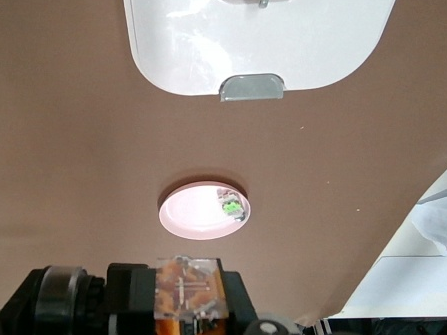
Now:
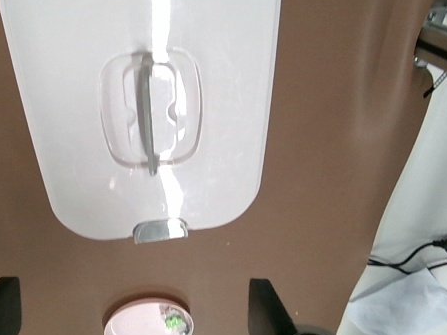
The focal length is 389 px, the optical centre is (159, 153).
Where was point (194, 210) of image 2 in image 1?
[295, 65]
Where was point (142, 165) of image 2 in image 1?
[245, 0]
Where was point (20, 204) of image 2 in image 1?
[83, 66]
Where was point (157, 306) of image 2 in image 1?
[215, 190]
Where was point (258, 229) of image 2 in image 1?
[339, 113]
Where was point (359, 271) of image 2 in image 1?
[439, 170]
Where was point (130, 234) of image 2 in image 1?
[216, 91]
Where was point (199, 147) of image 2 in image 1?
out of view
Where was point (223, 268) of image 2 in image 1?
[291, 155]
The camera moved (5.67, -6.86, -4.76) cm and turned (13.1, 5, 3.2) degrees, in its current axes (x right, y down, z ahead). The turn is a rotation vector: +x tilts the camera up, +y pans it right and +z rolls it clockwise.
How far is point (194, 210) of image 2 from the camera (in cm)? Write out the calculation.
Same point in image 1: (295, 65)
Lens distortion: small
Without the rotation = (295, 65) rotated by (-13.1, -5, -3.2) degrees = (252, 150)
Parallax in y = 150 - 210 = -60 px
Pixels from centre = 150 - 153 = -3 px
Depth = (focal length * move down - pixels from centre * move ahead) / parallax = (389 * (-6.86) - (-3) * (-4.76)) / (-60) = (-2668.54 - 14.28) / (-60) = -2682.82 / (-60) = 44.7 cm
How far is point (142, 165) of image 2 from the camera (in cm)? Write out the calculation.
Same point in image 1: (245, 0)
Lens distortion: small
Without the rotation = (245, 0) rotated by (-13.1, -5, -3.2) degrees = (200, 94)
Parallax in y = 94 - 165 = -71 px
Pixels from centre = 94 - 153 = -59 px
Depth = (focal length * move down - pixels from centre * move ahead) / parallax = (389 * (-6.86) - (-59) * (-4.76)) / (-71) = (-2668.54 - 280.84) / (-71) = -2949.38 / (-71) = 41.5 cm
